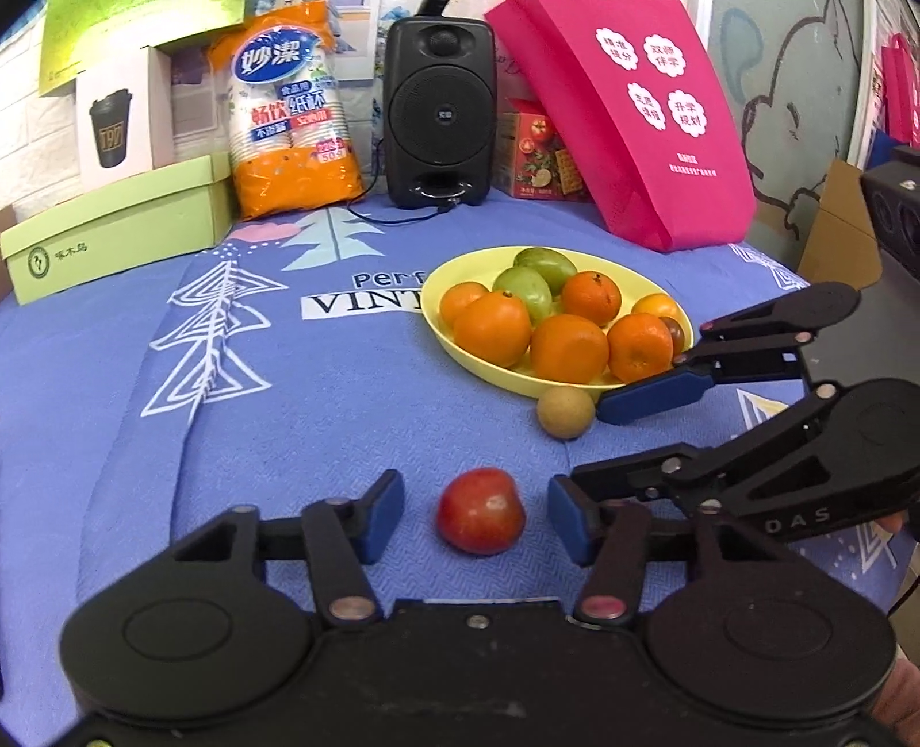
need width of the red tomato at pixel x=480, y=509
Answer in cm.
3.1 cm.

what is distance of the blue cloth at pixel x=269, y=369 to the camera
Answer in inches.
8.7 in.

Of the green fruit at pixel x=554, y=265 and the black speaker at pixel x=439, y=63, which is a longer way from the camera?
The black speaker.

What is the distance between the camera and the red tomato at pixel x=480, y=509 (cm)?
14.0 cm.

